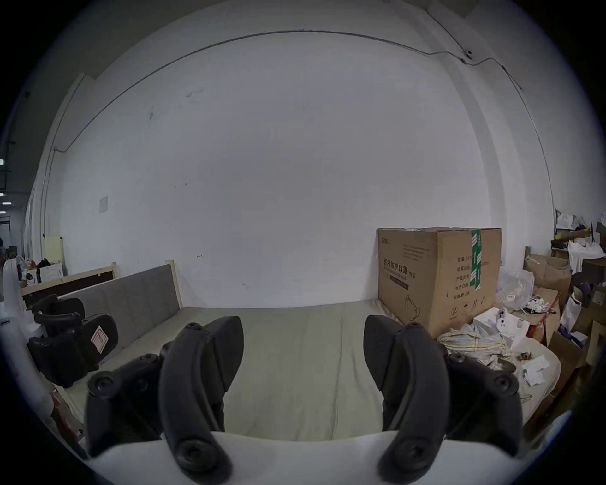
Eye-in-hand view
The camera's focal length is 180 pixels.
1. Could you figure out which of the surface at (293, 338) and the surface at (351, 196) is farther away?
The surface at (351, 196)
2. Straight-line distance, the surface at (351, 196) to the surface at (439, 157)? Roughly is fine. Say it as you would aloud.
Eighty-eight centimetres
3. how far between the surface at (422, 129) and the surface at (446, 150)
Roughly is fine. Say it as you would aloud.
Twenty-seven centimetres
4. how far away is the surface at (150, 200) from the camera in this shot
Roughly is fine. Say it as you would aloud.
One hundred ten centimetres
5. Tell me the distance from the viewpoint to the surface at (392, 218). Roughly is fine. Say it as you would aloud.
One hundred thirteen centimetres
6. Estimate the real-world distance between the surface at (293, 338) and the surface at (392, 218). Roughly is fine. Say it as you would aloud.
Ninety-eight centimetres
